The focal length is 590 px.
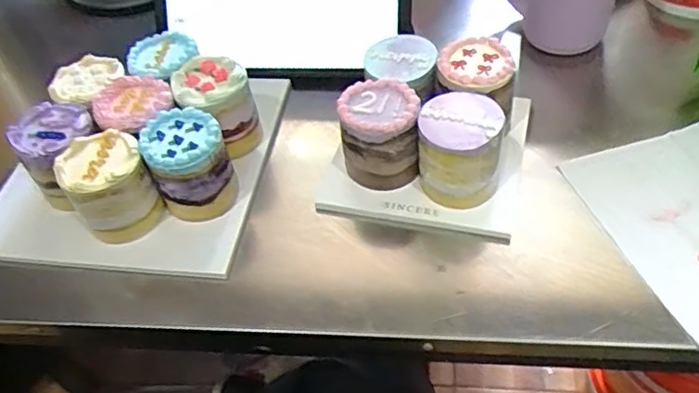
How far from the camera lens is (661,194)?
1.423 feet

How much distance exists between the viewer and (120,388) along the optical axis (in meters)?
1.044

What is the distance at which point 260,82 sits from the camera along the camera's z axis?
1.840 ft

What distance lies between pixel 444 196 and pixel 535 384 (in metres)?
0.768

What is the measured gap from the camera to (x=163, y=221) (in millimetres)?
455

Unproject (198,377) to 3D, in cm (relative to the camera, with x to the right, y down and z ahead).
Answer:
(-25.6, 30.8, 101.2)

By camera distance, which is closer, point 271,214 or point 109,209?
point 109,209

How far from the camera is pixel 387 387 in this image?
50.9 cm

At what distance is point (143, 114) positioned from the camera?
1.445 ft

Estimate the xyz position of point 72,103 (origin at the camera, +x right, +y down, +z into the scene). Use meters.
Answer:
(-0.213, -0.072, 0.458)

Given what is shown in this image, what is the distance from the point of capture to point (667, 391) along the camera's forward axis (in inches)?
30.01

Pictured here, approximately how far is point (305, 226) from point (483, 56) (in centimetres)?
24.6

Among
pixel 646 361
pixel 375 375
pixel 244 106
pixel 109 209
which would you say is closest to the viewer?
pixel 646 361

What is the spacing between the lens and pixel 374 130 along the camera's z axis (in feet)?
1.369

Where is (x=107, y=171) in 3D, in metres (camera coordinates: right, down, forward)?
(-0.166, -0.017, 0.406)

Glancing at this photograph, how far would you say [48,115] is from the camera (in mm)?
449

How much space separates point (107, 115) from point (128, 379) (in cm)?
70.4

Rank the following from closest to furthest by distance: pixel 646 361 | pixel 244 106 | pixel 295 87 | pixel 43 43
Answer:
pixel 646 361 < pixel 244 106 < pixel 295 87 < pixel 43 43

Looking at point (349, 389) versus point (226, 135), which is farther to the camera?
point (349, 389)

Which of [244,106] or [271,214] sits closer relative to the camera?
[244,106]

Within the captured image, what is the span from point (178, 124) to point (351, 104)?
127 millimetres

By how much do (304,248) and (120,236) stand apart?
228 mm

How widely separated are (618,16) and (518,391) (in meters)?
0.691
